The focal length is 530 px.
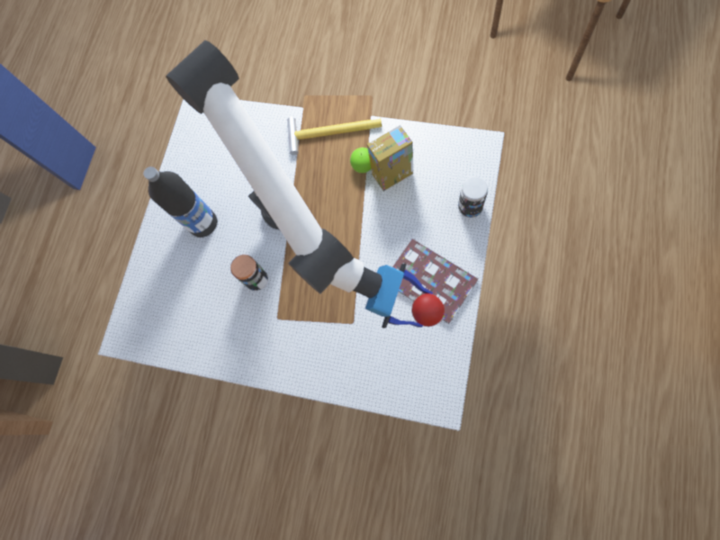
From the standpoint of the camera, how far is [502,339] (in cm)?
194.8

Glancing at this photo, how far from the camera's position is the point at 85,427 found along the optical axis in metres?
2.017

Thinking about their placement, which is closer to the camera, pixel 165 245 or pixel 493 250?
pixel 165 245

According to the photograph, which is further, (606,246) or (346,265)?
(606,246)

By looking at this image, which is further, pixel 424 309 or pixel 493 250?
pixel 493 250

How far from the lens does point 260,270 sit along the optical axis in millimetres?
1366

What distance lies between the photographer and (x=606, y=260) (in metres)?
1.991

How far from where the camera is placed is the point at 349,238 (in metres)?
1.446

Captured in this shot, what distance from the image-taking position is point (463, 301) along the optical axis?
1349 millimetres

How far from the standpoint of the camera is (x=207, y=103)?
33.95 inches

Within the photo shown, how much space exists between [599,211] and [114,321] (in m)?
1.741

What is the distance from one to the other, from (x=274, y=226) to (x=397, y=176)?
14.13 inches

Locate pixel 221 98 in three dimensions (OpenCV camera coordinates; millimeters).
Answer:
(-224, -278, 861)

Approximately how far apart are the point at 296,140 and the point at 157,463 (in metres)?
1.291

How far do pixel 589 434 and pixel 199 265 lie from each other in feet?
4.622

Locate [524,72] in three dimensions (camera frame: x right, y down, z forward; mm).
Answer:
(697, -838, 2256)

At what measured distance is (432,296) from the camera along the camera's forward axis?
3.319 feet
